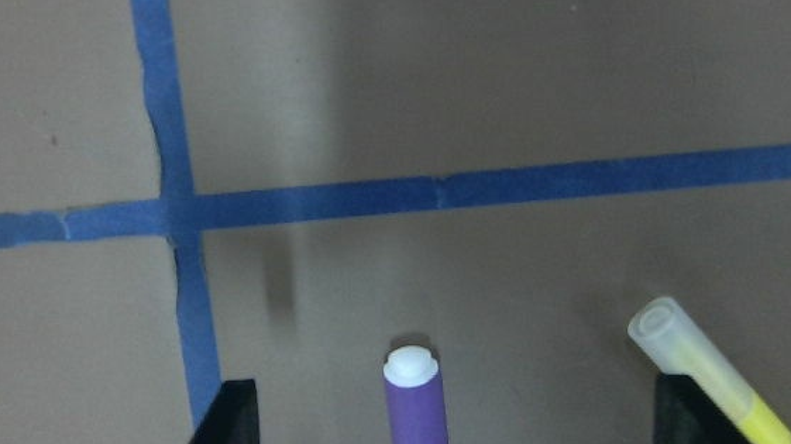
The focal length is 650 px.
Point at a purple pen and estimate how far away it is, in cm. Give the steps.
Position in the image: (419, 424)
Endpoints: (390, 423), (446, 416)
Apparent span = sqrt((446 - 390)**2 + (423 - 416)**2) = 56 px
Actual span ~ 1.6 cm
Depth = focal length * actual span / apparent span = 650 * 1.6 / 56 = 18.6 cm
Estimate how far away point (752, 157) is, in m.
0.180
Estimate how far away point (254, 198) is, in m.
0.179
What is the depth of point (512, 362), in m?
0.188
